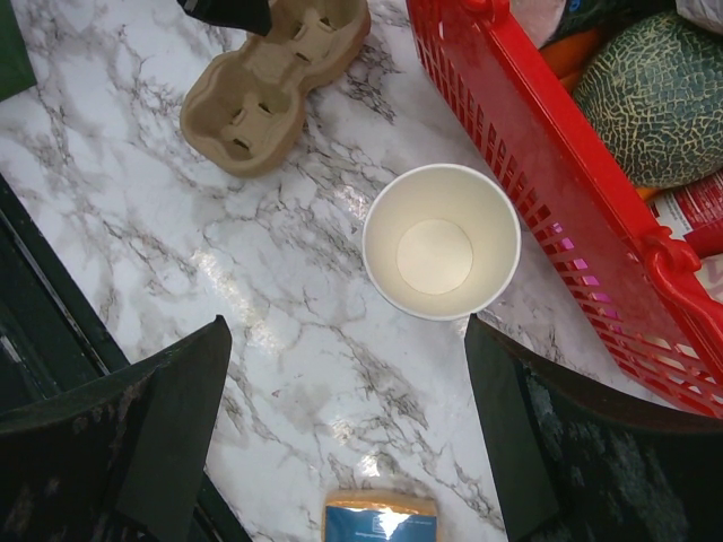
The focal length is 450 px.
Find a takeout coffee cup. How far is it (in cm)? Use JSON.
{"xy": [441, 243], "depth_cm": 34.9}
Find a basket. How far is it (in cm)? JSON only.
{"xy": [628, 276], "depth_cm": 25.7}
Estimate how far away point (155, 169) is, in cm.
48.9
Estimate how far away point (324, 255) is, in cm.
45.7
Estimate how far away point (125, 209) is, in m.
0.489
